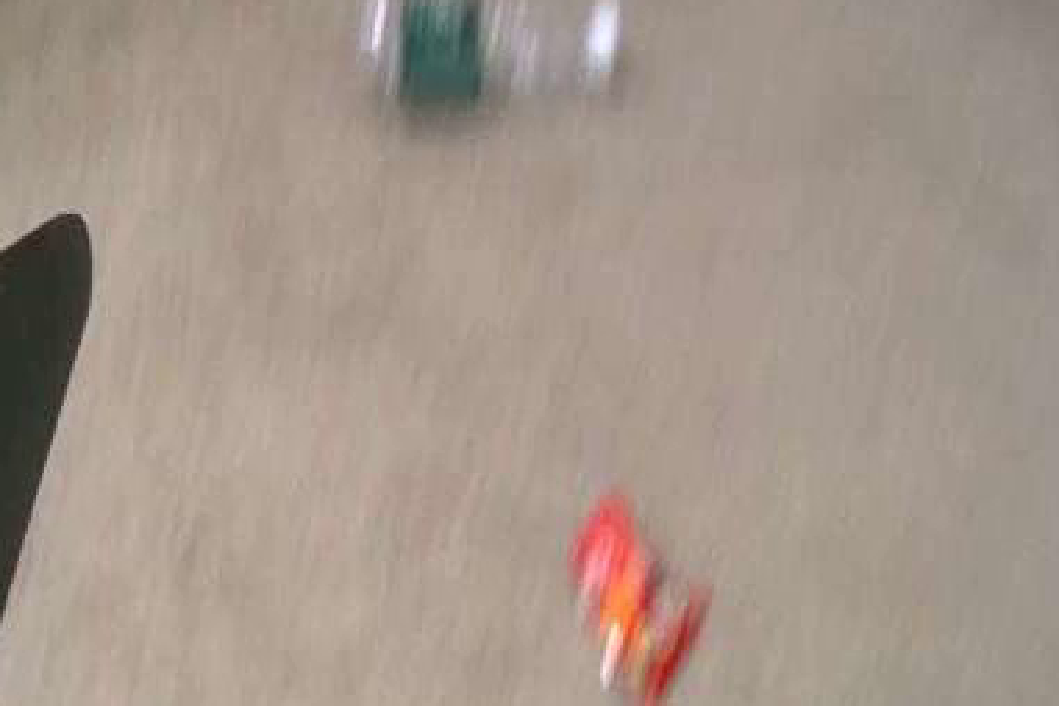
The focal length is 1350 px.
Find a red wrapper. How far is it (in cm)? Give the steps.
Position in the image: (635, 601)
Opposite edges: (570, 547), (681, 667)
Size in the image = sqrt((681 - 570)^2 + (667 - 547)^2) = 163 px
Real size: about 6.6 cm
Depth = focal length * real size / size in the image = 1350 * 6.6 / 163 = 54.7 cm
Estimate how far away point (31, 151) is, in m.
0.812
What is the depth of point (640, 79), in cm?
86.0
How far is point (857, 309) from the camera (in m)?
0.715
